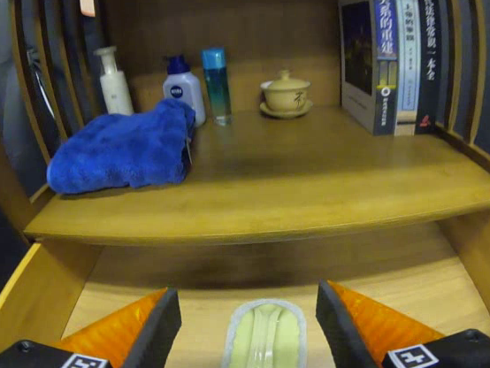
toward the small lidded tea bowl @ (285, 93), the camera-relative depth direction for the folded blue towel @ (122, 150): farther
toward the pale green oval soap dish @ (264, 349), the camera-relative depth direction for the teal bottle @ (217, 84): closer
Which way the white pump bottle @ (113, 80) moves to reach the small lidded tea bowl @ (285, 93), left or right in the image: right.
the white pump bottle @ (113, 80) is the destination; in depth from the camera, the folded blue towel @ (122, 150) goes farther
